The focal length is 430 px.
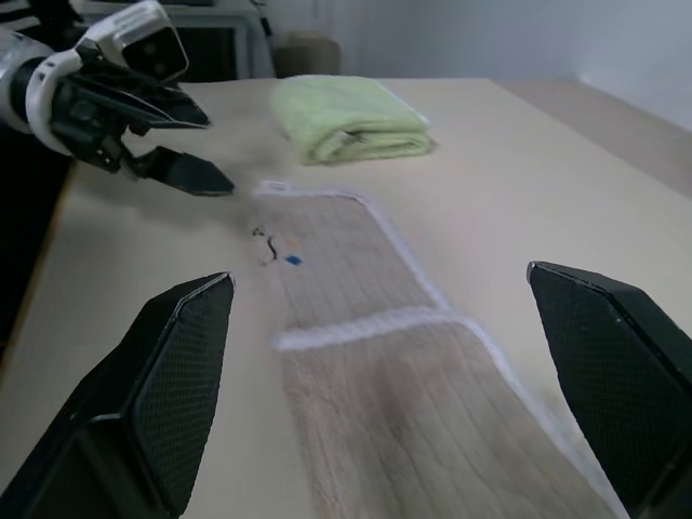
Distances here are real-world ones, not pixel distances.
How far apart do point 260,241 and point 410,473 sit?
0.19 metres

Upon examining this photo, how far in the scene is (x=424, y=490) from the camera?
19.1cm

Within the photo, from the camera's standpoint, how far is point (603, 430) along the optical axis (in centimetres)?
7.3

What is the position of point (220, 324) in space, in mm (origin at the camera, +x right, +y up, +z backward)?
(-26, -14, -90)

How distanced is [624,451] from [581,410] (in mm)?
12

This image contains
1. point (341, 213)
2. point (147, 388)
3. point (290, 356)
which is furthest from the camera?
point (341, 213)

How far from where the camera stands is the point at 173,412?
0.07 meters

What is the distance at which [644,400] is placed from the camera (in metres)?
0.06

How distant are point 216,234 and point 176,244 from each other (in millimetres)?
30

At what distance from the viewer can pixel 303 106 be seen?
0.44m

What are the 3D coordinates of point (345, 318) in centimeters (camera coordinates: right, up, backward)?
(0.2, -3.7, -26.7)

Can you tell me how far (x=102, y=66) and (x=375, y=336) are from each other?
0.766ft

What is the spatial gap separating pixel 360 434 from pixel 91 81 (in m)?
0.25

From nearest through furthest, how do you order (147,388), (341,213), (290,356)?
(147,388)
(290,356)
(341,213)

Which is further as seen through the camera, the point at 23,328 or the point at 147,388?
the point at 23,328

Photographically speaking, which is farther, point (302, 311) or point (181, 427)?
point (302, 311)

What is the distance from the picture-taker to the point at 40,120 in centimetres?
25.7

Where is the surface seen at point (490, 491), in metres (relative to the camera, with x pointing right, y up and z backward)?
(0.067, -0.105, -0.192)

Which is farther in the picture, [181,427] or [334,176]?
[334,176]

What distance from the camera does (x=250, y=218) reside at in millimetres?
347

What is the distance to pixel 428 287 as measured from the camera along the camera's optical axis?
0.29 meters

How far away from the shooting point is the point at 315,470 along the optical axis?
7.68 inches

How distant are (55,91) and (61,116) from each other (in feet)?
0.05
